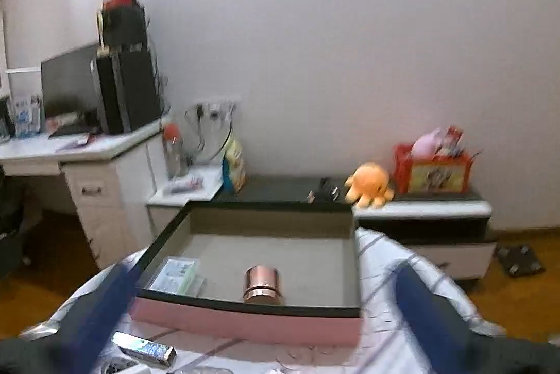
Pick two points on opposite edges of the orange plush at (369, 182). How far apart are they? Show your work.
Real span ≈ 16.4 cm
Edge pixels: (369, 163), (369, 205)
Apparent span = 205 − 163 = 42 px
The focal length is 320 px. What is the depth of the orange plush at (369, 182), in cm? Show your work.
Depth = focal length × real span / apparent span = 320 × 16.4 / 42 = 125.0 cm
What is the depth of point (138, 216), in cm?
126.3
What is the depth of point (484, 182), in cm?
132.5
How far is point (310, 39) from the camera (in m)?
1.282
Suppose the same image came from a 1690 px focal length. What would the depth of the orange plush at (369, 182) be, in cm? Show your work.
Depth = focal length × real span / apparent span = 1690 × 16.4 / 42 = 659.9 cm
